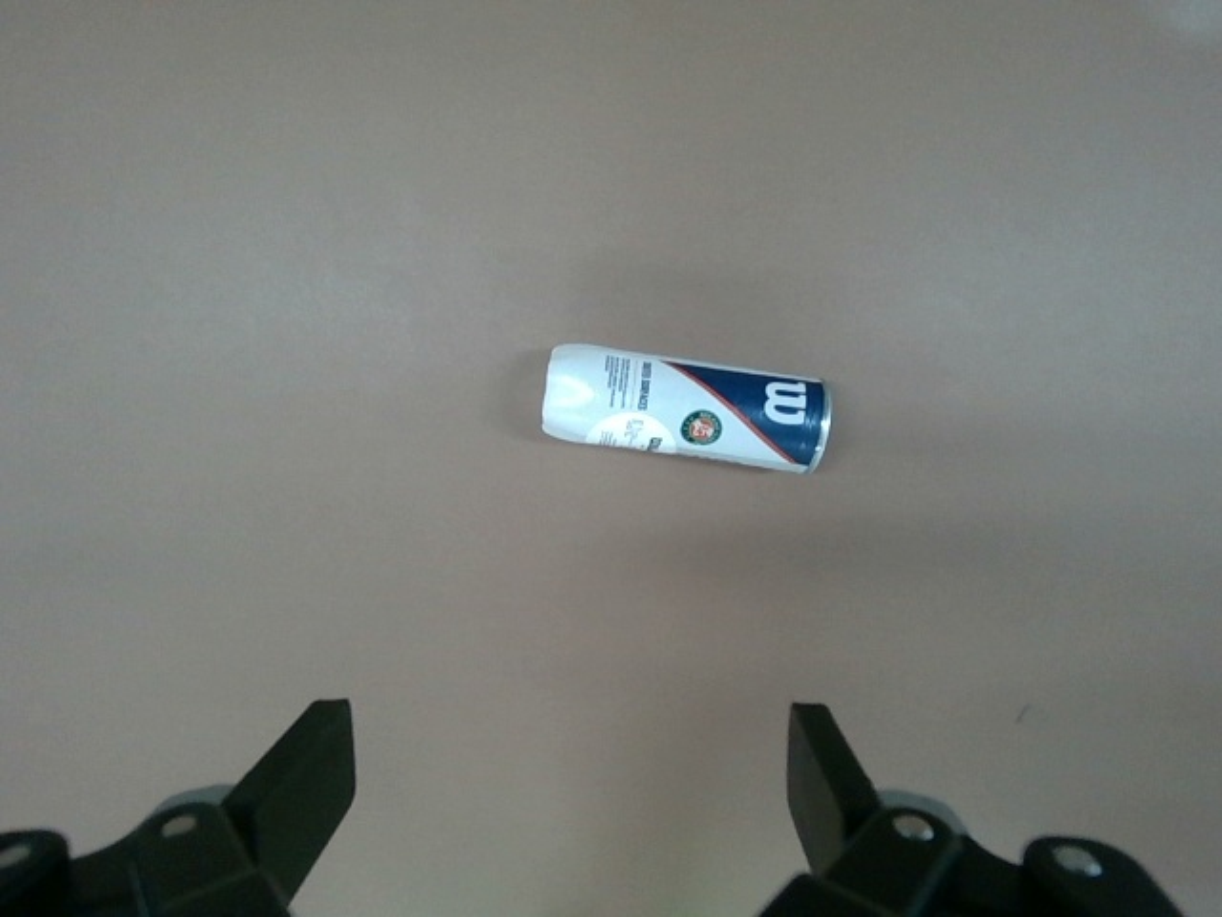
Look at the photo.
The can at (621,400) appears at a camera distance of 54.2 centimetres.
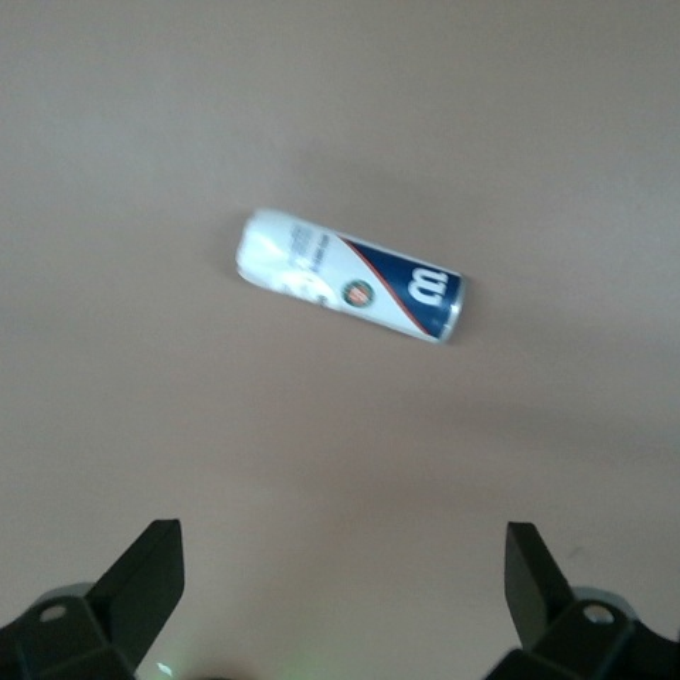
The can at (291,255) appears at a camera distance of 50.7 centimetres.
